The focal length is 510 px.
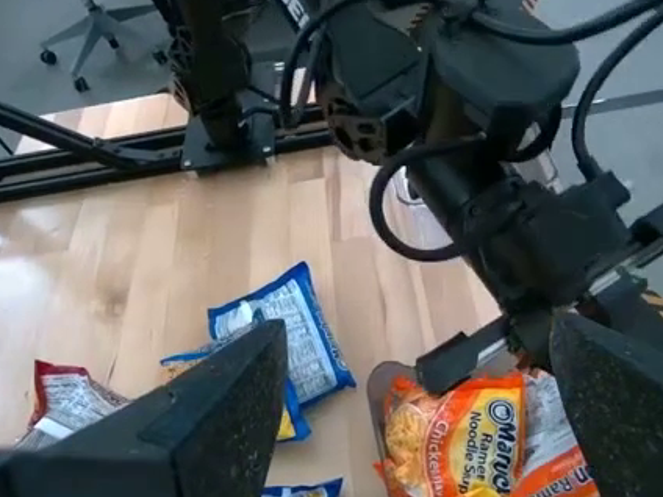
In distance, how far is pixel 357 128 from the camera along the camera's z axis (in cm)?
32.0

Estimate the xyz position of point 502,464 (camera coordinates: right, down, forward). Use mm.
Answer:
(124, 157, 354)

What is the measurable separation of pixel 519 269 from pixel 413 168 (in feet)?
0.30

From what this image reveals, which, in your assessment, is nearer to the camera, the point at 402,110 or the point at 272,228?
the point at 402,110

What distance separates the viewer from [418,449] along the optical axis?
373 mm

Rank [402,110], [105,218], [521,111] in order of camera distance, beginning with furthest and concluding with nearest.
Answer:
[105,218]
[402,110]
[521,111]

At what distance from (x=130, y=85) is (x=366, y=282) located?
2230mm

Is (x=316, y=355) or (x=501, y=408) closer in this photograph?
(x=501, y=408)

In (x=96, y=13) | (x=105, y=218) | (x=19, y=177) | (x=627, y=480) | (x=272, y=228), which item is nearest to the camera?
(x=627, y=480)

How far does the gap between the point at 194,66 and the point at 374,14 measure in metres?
0.32

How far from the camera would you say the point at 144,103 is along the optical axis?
0.82 metres

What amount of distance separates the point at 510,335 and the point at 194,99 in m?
0.49

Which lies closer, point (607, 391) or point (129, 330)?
point (607, 391)

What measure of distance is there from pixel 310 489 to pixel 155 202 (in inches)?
17.14

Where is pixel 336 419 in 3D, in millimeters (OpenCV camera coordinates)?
(6, 158, 465)

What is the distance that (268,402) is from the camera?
0.09 m

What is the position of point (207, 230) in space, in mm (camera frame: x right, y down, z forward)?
(-152, -22, 639)

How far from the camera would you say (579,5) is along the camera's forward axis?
226.6 centimetres

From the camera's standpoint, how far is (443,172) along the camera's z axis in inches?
11.62

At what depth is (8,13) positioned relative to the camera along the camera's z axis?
10.094 ft

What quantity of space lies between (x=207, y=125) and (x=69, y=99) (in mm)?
2070

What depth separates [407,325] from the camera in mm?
510

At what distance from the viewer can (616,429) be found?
0.08 metres
